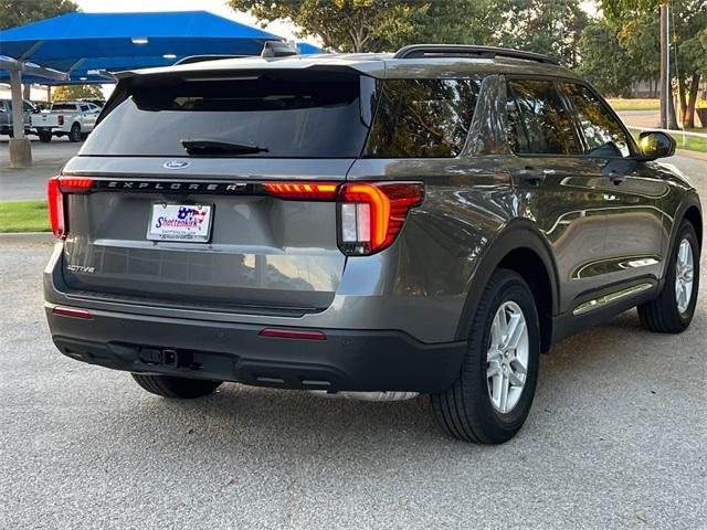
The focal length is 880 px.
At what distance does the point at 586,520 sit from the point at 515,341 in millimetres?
1082

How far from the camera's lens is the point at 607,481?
12.1 feet

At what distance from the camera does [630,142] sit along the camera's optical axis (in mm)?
5570

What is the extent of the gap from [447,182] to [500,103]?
803 millimetres

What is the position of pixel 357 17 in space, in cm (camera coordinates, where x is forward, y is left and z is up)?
(3706, -16, 1044)

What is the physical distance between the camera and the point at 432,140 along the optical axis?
3762 mm

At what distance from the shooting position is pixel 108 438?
4.29 m

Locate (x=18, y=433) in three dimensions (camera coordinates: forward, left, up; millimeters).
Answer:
(4363, 1662, -835)

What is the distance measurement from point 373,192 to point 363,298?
0.40 m

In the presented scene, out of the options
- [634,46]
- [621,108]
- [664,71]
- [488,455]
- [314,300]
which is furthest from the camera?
[621,108]

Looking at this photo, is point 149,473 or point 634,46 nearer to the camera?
point 149,473

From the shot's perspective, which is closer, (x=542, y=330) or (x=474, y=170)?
(x=474, y=170)

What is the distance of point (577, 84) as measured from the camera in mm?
5219

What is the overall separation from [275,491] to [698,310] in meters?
4.56

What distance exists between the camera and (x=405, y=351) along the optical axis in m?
3.49

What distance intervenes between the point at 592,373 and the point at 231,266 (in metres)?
2.70

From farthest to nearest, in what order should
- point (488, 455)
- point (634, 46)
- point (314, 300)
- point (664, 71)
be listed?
point (634, 46) → point (664, 71) → point (488, 455) → point (314, 300)

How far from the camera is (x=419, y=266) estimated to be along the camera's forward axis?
3482 mm

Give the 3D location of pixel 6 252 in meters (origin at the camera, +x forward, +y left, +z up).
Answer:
(10.22, 4.03, 0.15)

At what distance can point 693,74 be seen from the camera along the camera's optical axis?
44.8m

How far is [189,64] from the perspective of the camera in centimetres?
429

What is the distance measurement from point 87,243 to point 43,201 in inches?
473

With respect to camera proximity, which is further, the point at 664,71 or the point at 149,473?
the point at 664,71
